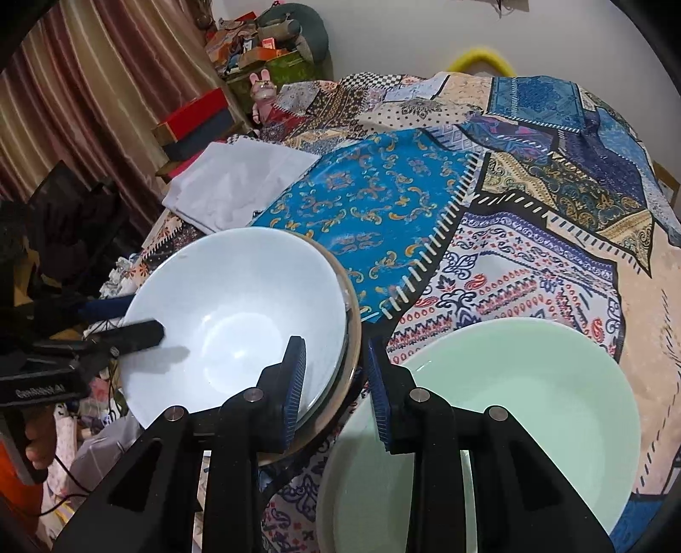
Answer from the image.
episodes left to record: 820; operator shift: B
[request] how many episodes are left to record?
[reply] 820 episodes
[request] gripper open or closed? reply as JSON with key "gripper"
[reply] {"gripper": "open"}
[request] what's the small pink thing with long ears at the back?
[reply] It looks like a toy rabbit.
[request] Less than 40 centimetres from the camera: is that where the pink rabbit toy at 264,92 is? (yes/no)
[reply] no
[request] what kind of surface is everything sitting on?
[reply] A surface covered with a multicoloured patchwork-print cloth.
